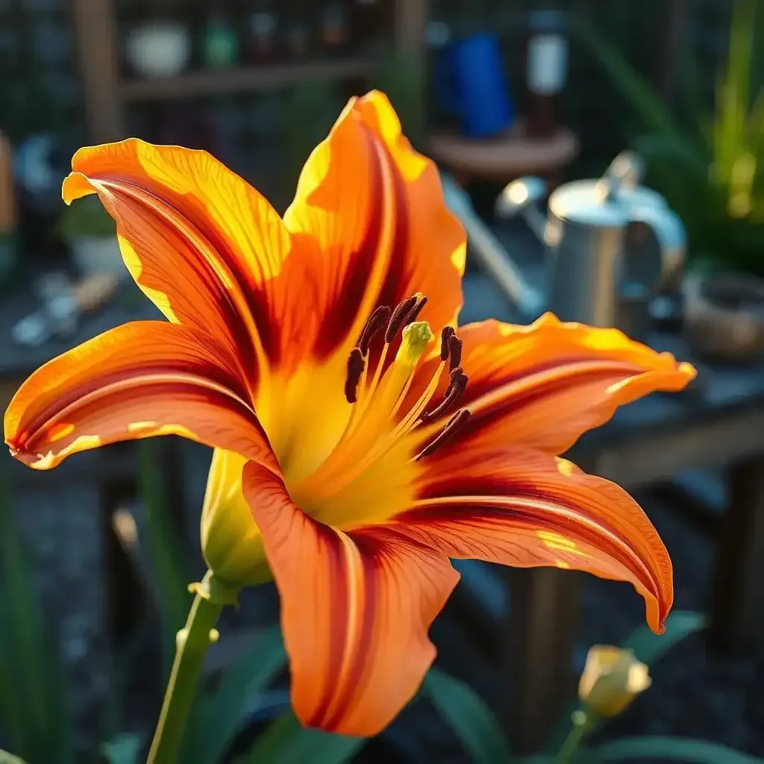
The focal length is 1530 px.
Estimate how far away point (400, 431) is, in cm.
149.2
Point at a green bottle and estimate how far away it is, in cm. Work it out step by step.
Position in the image: (219, 42)
Edge pixels: (218, 10), (220, 68)
Apparent size = √((220 - 218)² + (68 - 10)²) = 58 px
True size ≈ 13.9 cm
Distance = focal length · true size / apparent size = 1530 · 13.9 / 58 = 366.7 cm
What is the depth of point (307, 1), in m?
3.88
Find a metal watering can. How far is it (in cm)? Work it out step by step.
Position in the image: (602, 244)
Edge pixels: (539, 178), (650, 298)
Apparent size = √((650 - 539)² + (298 - 178)²) = 163 px
True size ≈ 21.0 cm
Distance = focal length · true size / apparent size = 1530 · 21.0 / 163 = 197.1 cm
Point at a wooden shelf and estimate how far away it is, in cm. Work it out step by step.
Position in the image: (243, 80)
Edge pixels: (119, 91), (376, 63)
Apparent size = √((376 - 119)² + (91 - 63)²) = 259 px
True size ≈ 61.9 cm
Distance = focal length · true size / apparent size = 1530 · 61.9 / 259 = 365.7 cm
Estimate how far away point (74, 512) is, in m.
3.03
